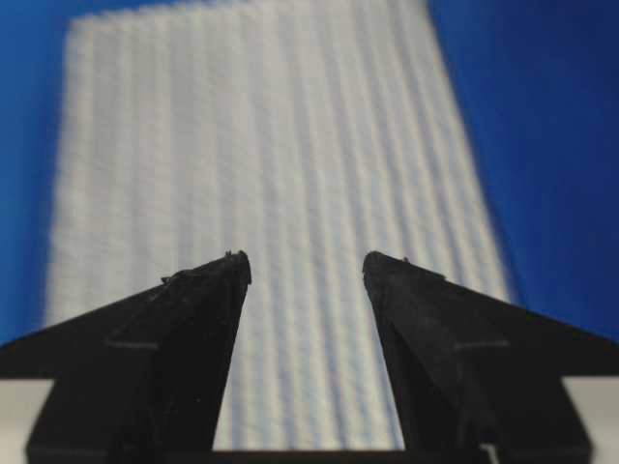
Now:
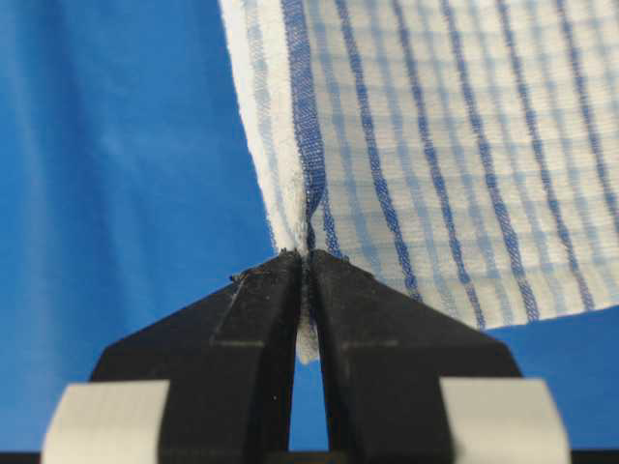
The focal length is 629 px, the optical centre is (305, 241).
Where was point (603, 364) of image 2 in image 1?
out of view
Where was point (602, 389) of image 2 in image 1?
out of view
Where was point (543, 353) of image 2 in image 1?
out of view
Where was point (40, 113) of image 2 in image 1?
[19, 288]
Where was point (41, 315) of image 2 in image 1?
out of view
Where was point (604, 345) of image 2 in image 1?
out of view
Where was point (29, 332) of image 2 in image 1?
out of view
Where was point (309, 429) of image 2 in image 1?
out of view
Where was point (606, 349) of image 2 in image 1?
out of view
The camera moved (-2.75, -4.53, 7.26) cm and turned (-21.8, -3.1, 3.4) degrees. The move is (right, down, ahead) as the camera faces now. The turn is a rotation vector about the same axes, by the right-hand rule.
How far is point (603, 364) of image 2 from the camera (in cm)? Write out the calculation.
In image 1: out of view, so can't triangulate
Depth ≈ 26.2 cm
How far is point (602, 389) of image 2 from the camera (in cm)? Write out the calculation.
In image 1: out of view, so can't triangulate
Depth ≈ 26.1 cm
